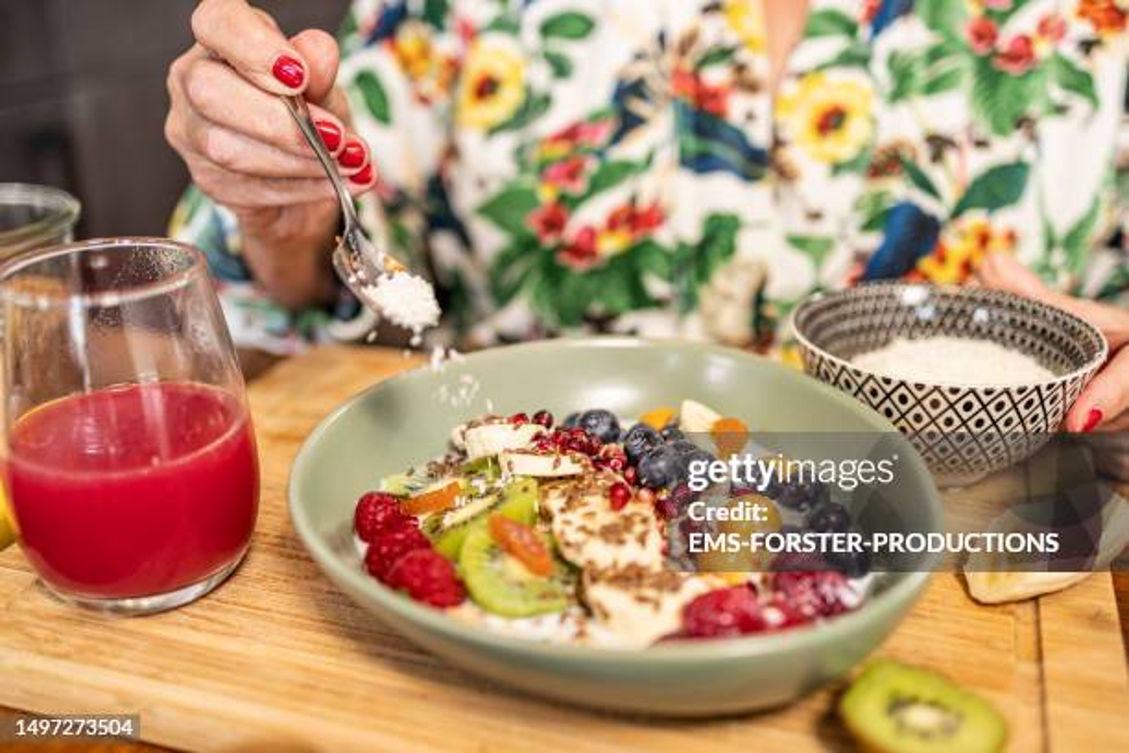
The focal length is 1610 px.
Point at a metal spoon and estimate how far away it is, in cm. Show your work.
Location: (353, 239)
Edge pixels: (296, 96), (386, 314)
Apparent size = √((386 - 296)² + (314 - 96)²) = 236 px
Real size ≈ 9.1 cm
Depth = focal length × real size / apparent size = 1610 × 9.1 / 236 = 62.1 cm
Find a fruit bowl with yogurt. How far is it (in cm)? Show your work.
Location: (594, 526)
Edge pixels: (296, 471), (921, 587)
Apparent size = √((921 - 296)² + (587 - 471)²) = 636 px
Real size ≈ 21.0 cm
Depth = focal length × real size / apparent size = 1610 × 21.0 / 636 = 53.2 cm
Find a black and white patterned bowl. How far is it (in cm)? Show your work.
Location: (954, 408)
Edge pixels: (792, 323), (1076, 397)
Apparent size = √((1076 - 792)² + (397 - 323)²) = 293 px
Real size ≈ 11.0 cm
Depth = focal length × real size / apparent size = 1610 × 11.0 / 293 = 60.4 cm
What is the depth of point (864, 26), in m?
0.774
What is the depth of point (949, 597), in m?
0.549
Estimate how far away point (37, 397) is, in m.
0.521
